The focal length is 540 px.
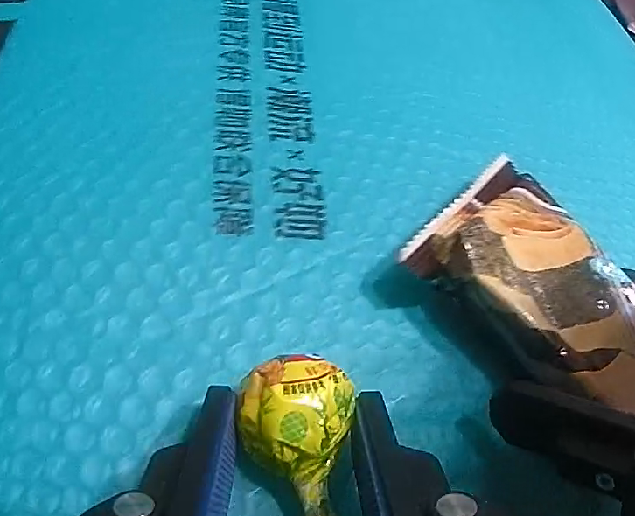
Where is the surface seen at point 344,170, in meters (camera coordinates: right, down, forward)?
(0.009, -0.030, 0.180)

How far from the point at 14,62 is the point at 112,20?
46 millimetres

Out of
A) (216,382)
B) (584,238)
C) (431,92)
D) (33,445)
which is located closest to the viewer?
(33,445)

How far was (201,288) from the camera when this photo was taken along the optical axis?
14.4 centimetres

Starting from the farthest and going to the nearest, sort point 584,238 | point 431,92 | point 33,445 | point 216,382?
point 431,92, point 584,238, point 216,382, point 33,445

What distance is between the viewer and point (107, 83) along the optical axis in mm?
177

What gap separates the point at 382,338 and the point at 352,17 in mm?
163

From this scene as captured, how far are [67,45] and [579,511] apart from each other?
0.795 ft

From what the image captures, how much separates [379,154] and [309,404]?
0.107m

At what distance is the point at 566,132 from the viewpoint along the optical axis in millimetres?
228

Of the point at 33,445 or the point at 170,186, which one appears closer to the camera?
the point at 33,445

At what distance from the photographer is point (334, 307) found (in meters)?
0.150

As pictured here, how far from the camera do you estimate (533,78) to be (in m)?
0.246

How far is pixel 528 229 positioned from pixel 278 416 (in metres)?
0.095

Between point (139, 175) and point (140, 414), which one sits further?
point (139, 175)

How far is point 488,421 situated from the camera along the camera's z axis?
0.143 m

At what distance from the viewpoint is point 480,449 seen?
13.8 centimetres

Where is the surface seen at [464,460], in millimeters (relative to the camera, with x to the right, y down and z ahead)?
(40, 55, 135)

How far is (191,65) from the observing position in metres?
0.192

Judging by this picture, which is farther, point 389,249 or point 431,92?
point 431,92

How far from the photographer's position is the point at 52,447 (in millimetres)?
111

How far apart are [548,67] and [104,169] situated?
8.94 inches

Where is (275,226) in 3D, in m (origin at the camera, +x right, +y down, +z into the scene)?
(-0.013, -0.010, 0.161)
